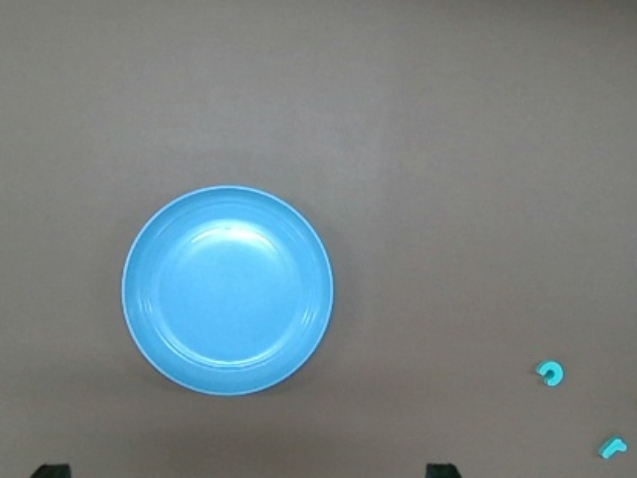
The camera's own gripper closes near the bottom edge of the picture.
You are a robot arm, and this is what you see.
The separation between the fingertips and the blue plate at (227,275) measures 41.8 centimetres.
